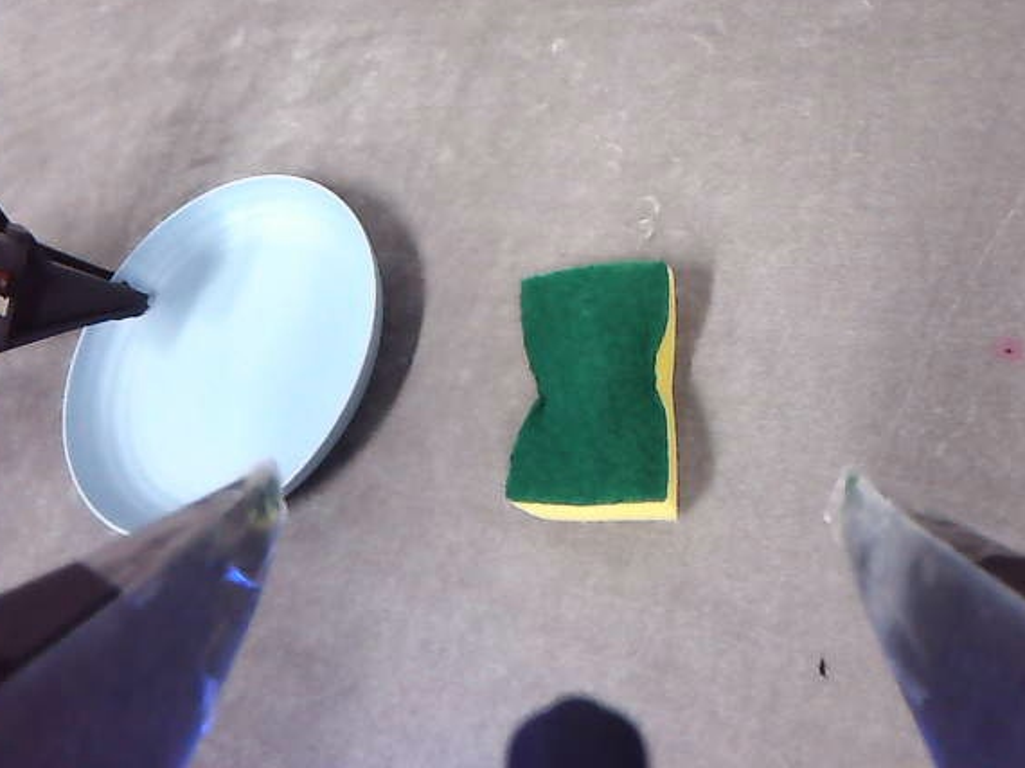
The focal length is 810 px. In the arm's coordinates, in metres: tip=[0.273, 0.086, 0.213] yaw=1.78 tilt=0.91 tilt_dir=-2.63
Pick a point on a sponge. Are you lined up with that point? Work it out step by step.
Sponge: pixel (596, 380)
Spot straight below the gripper: (759, 667)
Error right in the picture ~ -0.047 m
Error up in the picture ~ 0.101 m
Picture right, in the arm's axes = (cos(yaw), sin(yaw)) = (cos(1.78), sin(1.78)) = (-0.208, 0.978)
Picture up, in the arm's axes = (-sin(yaw), cos(yaw)) = (-0.978, -0.208)
Move = error right * picture right + error up * picture up = -0.047 * (-0.208, 0.978) + 0.101 * (-0.978, -0.208) = (-0.089, -0.067) m
New position = tip + move = (0.273, 0.086) + (-0.089, -0.067) = (0.184, 0.019) m
Distance to move = sqrt((-0.089)**2 + (-0.067)**2) = 0.111 m
Lined up (within 0.02 m)? 0.111 >= 0.02, so no
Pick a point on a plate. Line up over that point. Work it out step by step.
Plate: pixel (229, 357)
Spot straight below the gripper: (759, 667)
Error right in the picture ~ -0.264 m
Error up in the picture ~ 0.159 m
Picture right, in the arm's axes = (cos(yaw), sin(yaw)) = (cos(1.78), sin(1.78)) = (-0.208, 0.978)
Picture up, in the arm's axes = (-sin(yaw), cos(yaw)) = (-0.978, -0.208)
Move = error right * picture right + error up * picture up = -0.264 * (-0.208, 0.978) + 0.159 * (-0.978, -0.208) = (-0.101, -0.291) m
New position = tip + move = (0.273, 0.086) + (-0.101, -0.291) = (0.172, -0.205) m
Distance to move = sqrt((-0.101)**2 + (-0.291)**2) = 0.308 m
Lined up already (within 0.02 m)? 0.308 >= 0.02, so no
